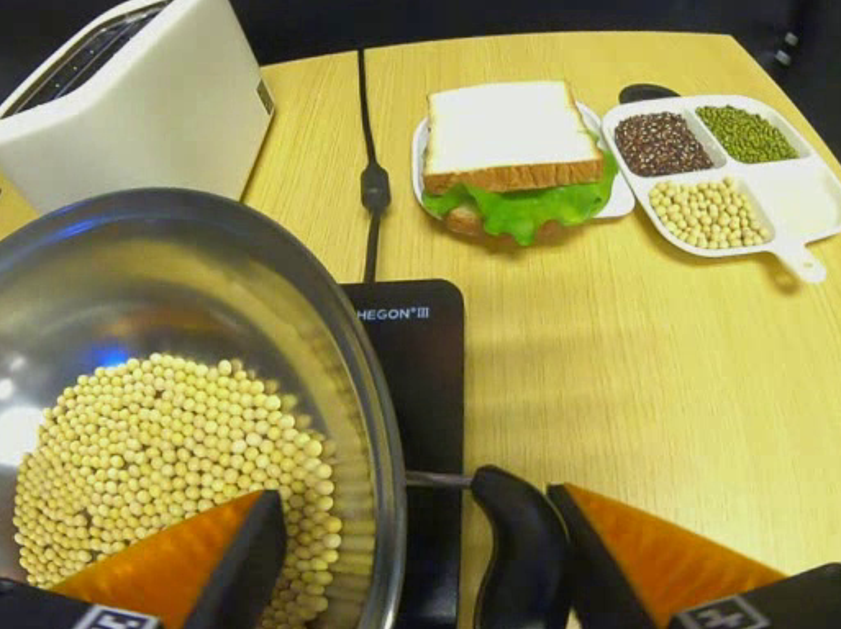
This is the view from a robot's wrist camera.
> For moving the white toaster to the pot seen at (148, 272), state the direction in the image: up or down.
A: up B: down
B
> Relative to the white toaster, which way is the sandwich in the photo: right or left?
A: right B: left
A
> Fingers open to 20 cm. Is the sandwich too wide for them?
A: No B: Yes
A
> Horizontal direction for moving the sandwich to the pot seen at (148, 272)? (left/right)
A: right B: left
B
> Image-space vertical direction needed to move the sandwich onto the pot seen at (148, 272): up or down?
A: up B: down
B
